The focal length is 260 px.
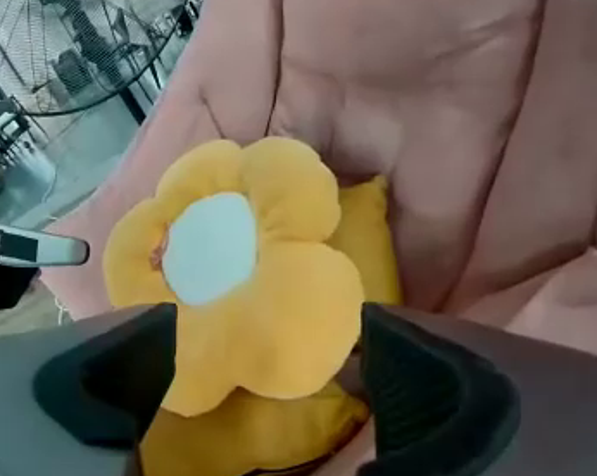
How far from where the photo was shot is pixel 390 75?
0.889 ft

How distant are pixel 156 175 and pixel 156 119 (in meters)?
0.099

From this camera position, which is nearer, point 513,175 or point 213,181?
point 513,175

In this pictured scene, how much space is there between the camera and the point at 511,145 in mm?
189

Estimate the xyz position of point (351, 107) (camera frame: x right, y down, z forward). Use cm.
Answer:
(7.6, -17.5, 32.6)

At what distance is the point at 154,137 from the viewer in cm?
36.9

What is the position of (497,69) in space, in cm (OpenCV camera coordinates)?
(19.5, -14.4, 18.3)

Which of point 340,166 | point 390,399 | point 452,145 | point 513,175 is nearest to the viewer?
point 390,399

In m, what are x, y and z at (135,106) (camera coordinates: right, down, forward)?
(-0.498, -0.384, 0.632)

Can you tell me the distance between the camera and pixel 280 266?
0.223 meters

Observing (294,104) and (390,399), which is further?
(294,104)

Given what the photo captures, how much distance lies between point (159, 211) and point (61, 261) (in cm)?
12.2

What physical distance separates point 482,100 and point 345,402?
0.311m

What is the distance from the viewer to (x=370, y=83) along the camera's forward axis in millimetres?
298

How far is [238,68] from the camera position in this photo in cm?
34.9

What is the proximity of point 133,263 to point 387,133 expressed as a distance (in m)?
0.341

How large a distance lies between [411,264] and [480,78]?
0.205 m

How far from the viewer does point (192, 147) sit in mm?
381

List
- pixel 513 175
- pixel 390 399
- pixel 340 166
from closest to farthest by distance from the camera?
pixel 390 399 < pixel 513 175 < pixel 340 166

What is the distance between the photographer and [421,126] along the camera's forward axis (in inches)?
10.49

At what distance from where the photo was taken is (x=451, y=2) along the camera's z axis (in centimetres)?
17.3

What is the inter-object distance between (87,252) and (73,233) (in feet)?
0.655

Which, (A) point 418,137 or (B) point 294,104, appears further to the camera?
(B) point 294,104
